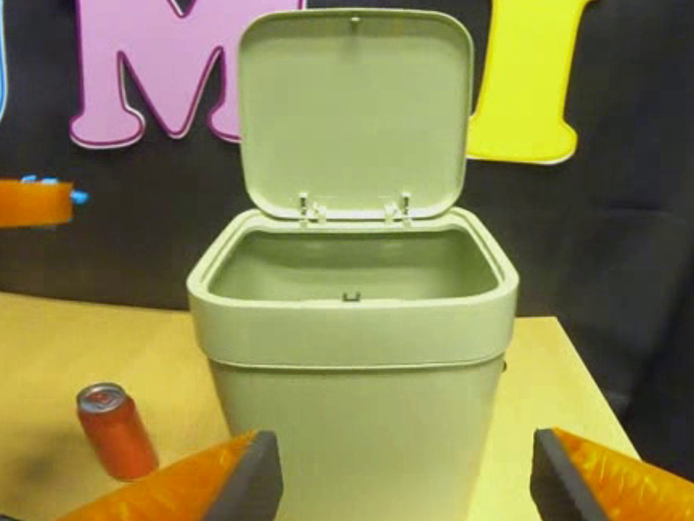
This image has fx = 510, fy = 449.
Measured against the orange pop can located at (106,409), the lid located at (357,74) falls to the right in the image.
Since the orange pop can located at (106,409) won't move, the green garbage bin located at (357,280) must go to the left in the image to meet it.
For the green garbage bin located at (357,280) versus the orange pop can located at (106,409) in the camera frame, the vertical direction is up.
